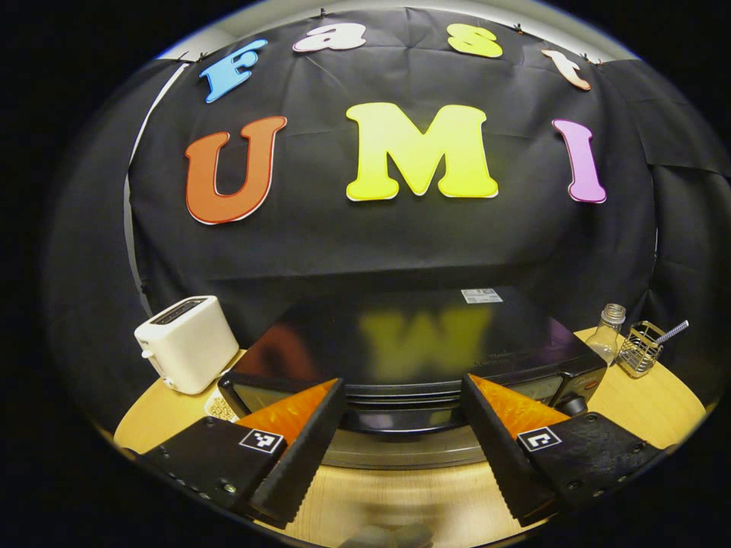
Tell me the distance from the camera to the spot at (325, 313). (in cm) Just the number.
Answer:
26.9
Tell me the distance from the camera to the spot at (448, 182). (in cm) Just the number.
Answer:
45.1
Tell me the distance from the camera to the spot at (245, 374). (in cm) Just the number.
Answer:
16.4
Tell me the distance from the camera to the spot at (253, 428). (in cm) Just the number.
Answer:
7.3
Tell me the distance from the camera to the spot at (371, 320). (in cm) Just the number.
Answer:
23.8
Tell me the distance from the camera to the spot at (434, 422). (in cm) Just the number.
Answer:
11.9
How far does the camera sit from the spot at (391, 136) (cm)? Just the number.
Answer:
44.7
